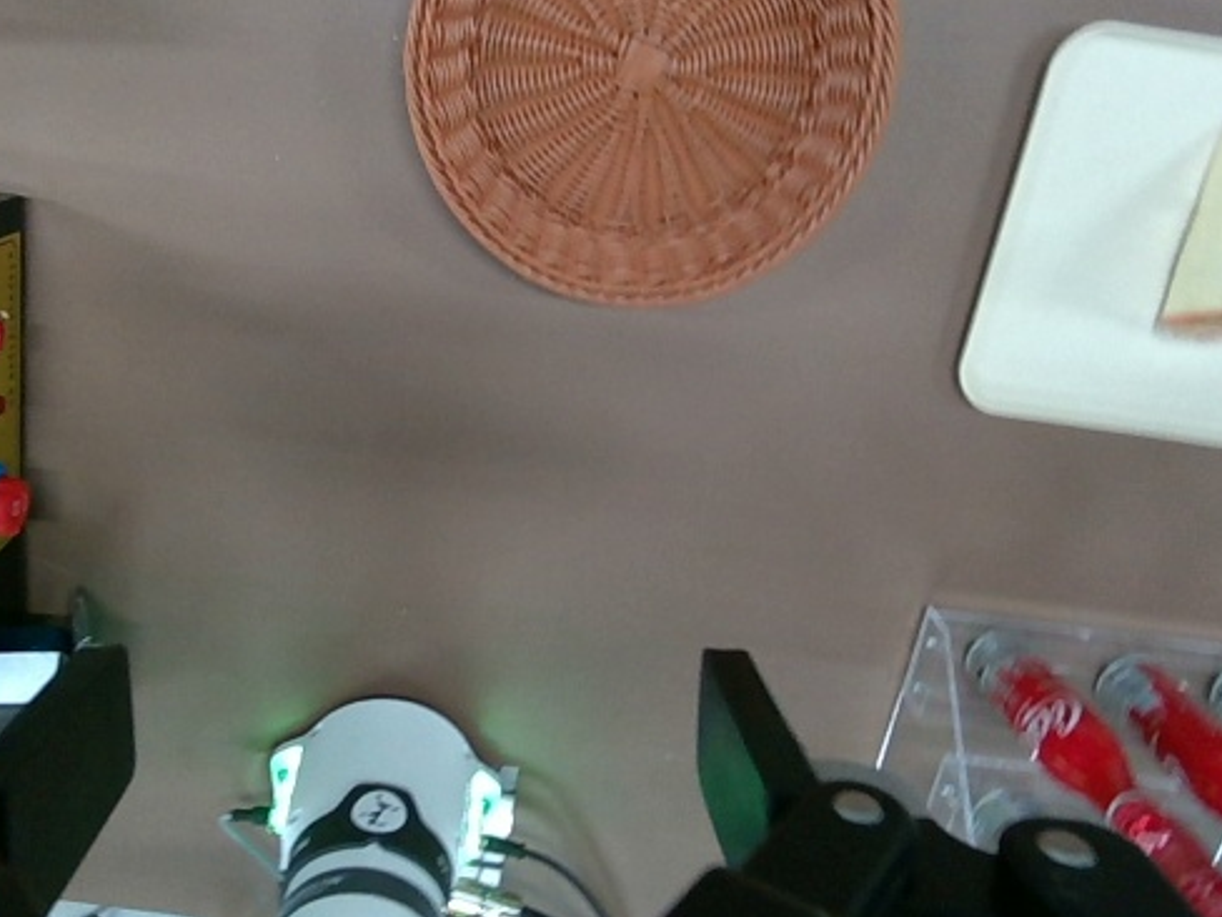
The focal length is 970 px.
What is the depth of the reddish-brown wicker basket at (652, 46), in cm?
57.5
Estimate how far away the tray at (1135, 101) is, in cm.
65.7
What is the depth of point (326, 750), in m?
0.736
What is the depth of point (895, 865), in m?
0.096
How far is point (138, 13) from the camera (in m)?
0.630
